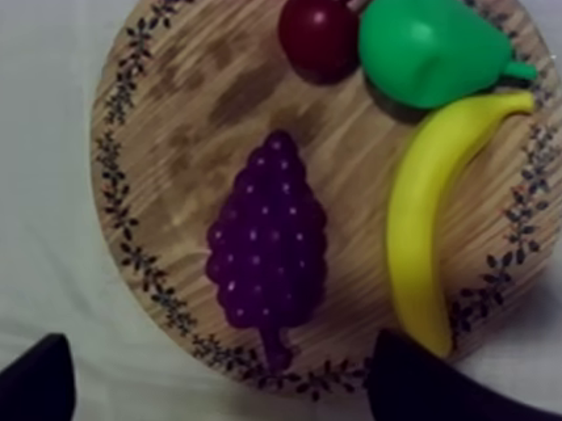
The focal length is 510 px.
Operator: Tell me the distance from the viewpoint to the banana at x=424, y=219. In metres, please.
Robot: 0.254 m
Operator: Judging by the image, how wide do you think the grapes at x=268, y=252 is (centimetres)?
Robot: 6.8 cm
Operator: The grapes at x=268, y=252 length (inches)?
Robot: 5.3 in
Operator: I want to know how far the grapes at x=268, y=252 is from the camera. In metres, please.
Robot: 0.283 m
